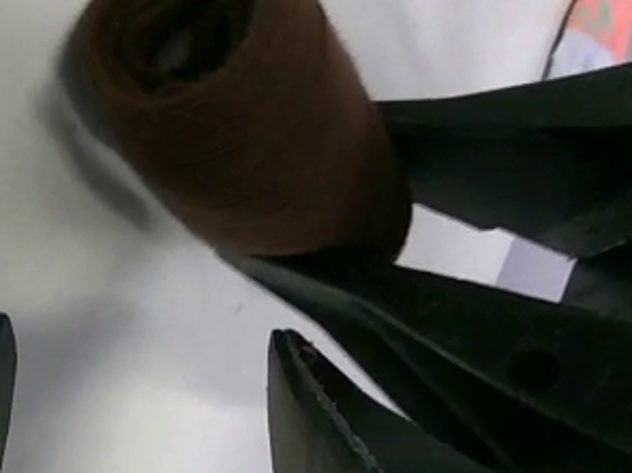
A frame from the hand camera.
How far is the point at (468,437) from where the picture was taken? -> About 17.5 centimetres.
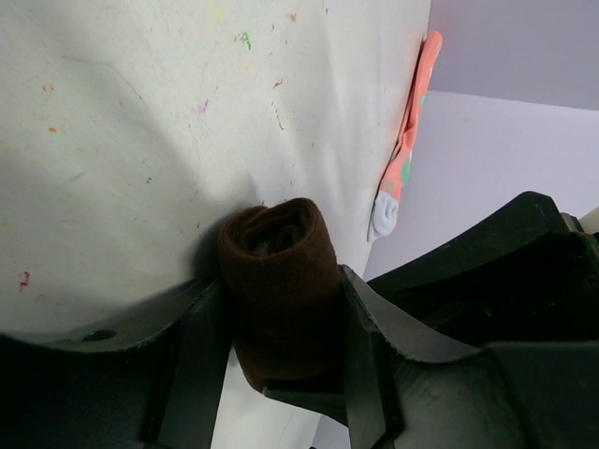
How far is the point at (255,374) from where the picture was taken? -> About 14.5 centimetres.
